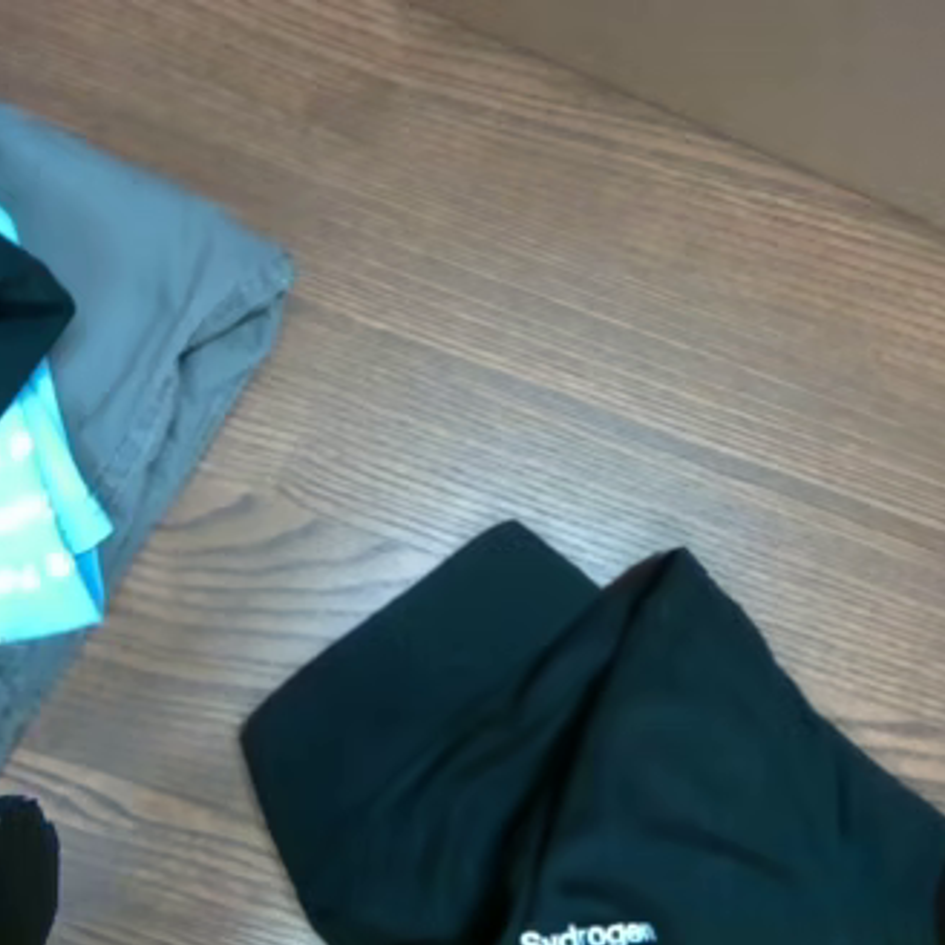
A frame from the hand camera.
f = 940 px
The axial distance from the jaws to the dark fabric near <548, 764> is 23.3 centimetres.
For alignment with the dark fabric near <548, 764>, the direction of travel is right.
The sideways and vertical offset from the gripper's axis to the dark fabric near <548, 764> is 1.8 centimetres to the right and 18.9 centimetres down.
